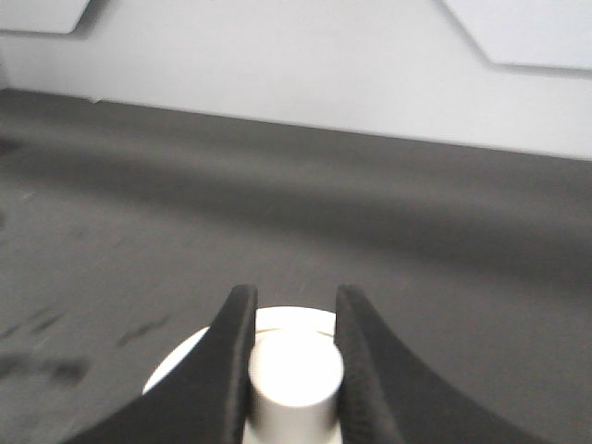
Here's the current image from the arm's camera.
| the round knob at <295, 374> camera distance | 0.11 m |
| less depth (pixel <520, 330> vs the pale back wall at <277, 66>) | pixel <520, 330> |
| camera proximity pixel <383, 14> vs pixel <37, 371> | pixel <37, 371> |
| depth of pixel <552, 123> | 0.66 m |
